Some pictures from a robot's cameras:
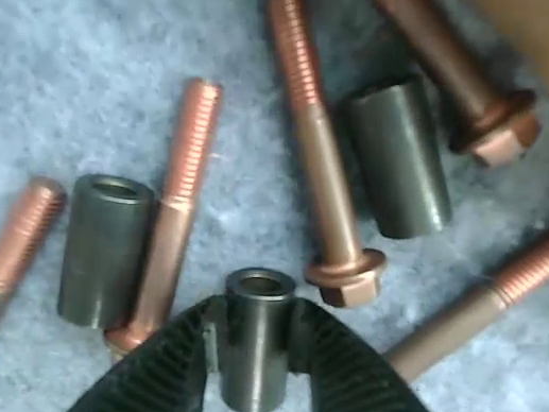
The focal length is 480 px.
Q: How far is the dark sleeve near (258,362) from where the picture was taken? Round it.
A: 11 cm
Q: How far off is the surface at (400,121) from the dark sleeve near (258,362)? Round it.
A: 6 cm
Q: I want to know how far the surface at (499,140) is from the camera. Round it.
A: 10 cm
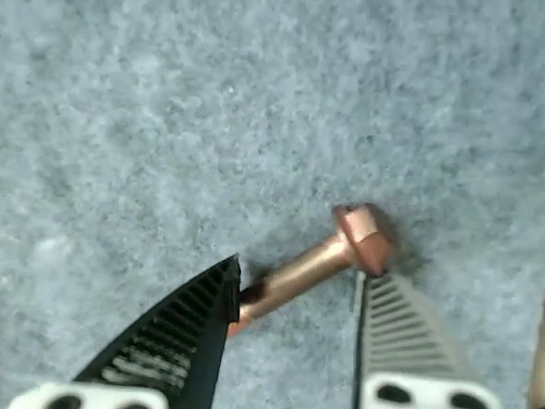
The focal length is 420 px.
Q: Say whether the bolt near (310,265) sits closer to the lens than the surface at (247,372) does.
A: Yep
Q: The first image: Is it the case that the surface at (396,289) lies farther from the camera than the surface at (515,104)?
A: Yep
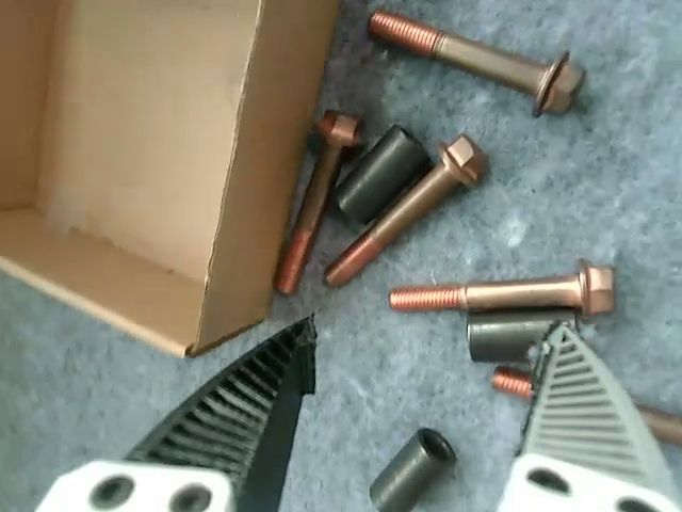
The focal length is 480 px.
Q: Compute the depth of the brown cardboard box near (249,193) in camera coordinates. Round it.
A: 16 cm
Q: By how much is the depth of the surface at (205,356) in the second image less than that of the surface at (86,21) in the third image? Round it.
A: 13 cm
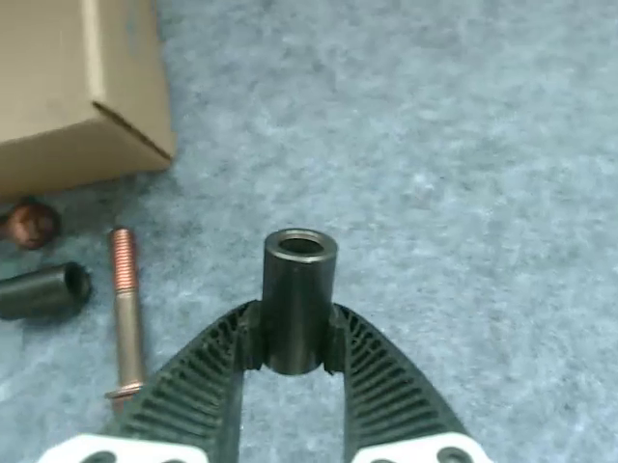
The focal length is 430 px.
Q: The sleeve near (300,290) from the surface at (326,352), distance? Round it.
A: 2 cm
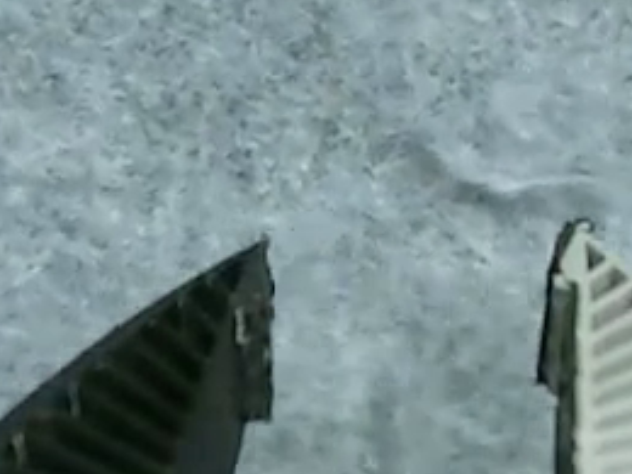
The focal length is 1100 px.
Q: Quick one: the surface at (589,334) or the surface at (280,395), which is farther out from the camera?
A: The surface at (280,395)
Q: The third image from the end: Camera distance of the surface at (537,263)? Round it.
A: 17 cm
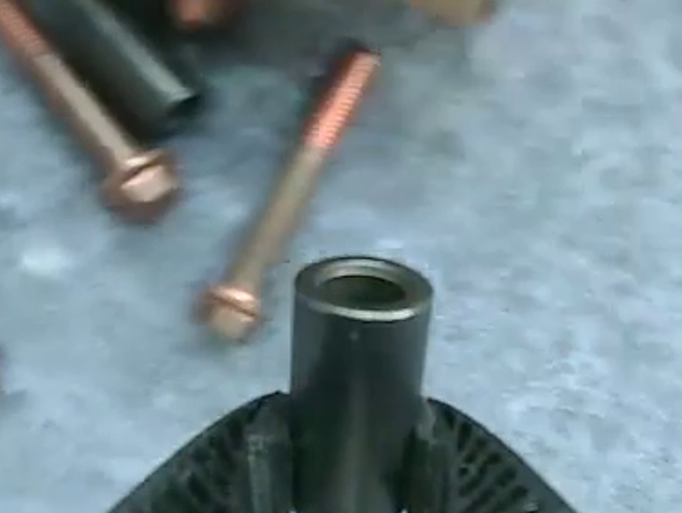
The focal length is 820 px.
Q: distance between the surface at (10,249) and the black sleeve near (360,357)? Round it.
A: 13 cm
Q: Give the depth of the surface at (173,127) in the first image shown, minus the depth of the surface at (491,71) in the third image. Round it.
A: -4 cm
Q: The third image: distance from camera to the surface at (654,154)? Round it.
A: 15 cm
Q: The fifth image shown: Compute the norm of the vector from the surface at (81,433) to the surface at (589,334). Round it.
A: 5 cm
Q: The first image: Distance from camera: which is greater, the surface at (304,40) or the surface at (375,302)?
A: The surface at (375,302)
